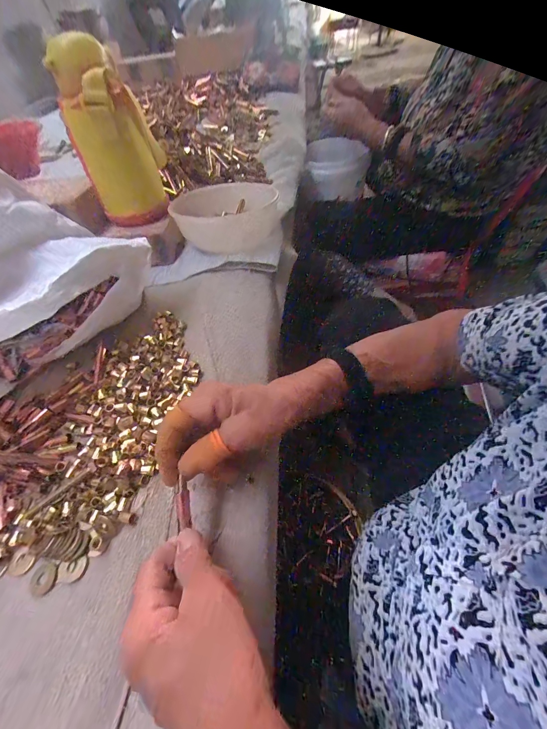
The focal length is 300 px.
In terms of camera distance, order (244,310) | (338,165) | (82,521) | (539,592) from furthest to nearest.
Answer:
(338,165) → (244,310) → (82,521) → (539,592)

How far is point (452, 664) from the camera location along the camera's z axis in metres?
0.175

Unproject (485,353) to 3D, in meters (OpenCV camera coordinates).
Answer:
(0.184, -0.010, 0.259)

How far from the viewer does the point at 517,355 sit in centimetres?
23.7

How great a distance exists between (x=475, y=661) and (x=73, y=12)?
142.4 cm

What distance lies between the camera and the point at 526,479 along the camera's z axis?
20.9 cm

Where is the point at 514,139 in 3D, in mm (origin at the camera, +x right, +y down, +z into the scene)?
(274, -256, 340)

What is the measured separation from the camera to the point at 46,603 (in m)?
0.222

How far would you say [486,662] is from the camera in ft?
0.548

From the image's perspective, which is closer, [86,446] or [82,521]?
[82,521]

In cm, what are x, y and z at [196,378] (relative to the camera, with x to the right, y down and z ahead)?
(-8.5, 1.5, 32.8)

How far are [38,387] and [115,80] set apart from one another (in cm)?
35.3

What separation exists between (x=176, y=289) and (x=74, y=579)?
0.331 m

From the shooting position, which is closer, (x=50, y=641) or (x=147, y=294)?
(x=50, y=641)

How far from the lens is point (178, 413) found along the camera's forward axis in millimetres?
214

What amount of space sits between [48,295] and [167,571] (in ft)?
0.834

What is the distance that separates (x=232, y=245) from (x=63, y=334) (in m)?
0.243

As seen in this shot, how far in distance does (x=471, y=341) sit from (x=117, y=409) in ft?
1.126

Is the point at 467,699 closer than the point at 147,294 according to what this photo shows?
Yes

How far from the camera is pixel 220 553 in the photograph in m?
0.232

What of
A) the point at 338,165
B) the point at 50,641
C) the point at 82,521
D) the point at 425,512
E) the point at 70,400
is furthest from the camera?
the point at 338,165

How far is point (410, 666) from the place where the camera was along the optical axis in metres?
0.198

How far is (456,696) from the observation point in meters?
0.166
